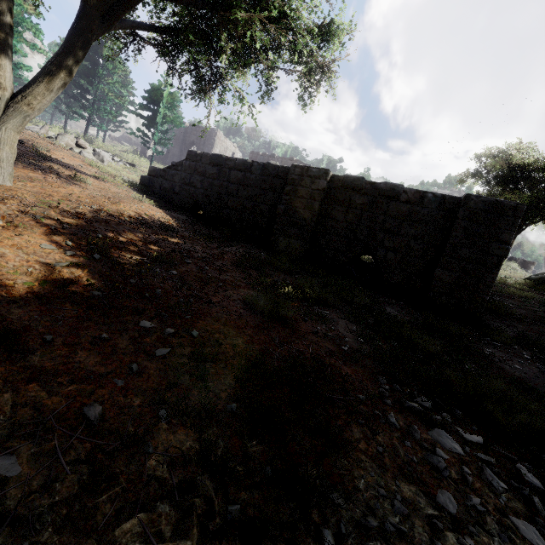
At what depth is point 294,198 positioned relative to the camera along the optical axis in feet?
29.1

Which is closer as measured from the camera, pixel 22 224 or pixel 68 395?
pixel 68 395

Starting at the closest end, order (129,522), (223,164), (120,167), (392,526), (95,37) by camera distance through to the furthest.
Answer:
(129,522) < (392,526) < (95,37) < (223,164) < (120,167)

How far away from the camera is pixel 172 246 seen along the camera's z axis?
5.84 m

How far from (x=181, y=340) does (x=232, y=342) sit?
0.57 m

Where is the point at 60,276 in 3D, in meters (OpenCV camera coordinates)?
(-2.26, 0.04, 2.91)

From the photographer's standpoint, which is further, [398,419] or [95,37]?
[95,37]

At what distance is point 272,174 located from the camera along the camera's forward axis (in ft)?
31.3

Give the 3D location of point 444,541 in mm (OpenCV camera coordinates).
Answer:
(1075, 1675, 1699)

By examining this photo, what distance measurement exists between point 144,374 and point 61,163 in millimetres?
9105

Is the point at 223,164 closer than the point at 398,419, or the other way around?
the point at 398,419

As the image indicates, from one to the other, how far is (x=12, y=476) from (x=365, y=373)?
3.18m

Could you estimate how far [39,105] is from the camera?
15.8ft

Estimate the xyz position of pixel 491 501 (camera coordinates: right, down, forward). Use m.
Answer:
(1.69, 1.77, 2.10)

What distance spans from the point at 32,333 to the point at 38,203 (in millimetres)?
3440

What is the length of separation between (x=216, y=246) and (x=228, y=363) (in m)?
4.82

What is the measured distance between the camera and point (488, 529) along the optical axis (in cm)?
187

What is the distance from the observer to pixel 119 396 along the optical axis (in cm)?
191

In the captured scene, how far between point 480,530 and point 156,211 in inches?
343

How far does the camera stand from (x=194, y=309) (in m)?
3.49

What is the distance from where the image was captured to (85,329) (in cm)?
240

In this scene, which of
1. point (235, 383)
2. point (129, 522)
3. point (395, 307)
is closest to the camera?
point (129, 522)

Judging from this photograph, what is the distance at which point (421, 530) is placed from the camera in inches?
67.6
